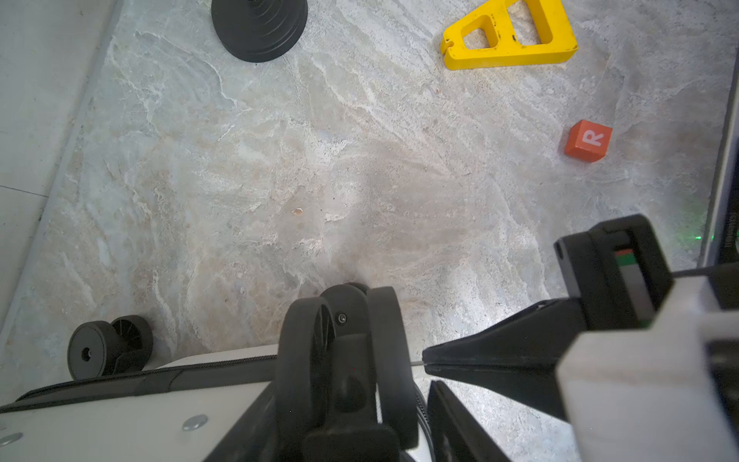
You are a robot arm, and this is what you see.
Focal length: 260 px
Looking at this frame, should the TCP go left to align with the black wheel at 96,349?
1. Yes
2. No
1.
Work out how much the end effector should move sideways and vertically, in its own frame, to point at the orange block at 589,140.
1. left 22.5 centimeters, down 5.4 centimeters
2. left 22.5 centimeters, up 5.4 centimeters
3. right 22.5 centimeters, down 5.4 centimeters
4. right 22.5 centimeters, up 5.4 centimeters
4.
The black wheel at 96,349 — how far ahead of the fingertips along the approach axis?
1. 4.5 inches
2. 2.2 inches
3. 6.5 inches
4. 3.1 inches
1.
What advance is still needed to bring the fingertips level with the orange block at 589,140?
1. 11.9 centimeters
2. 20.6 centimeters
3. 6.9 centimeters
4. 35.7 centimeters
2.
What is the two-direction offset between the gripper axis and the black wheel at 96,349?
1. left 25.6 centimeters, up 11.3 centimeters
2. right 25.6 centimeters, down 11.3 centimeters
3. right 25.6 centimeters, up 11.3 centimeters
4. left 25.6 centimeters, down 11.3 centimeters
4.
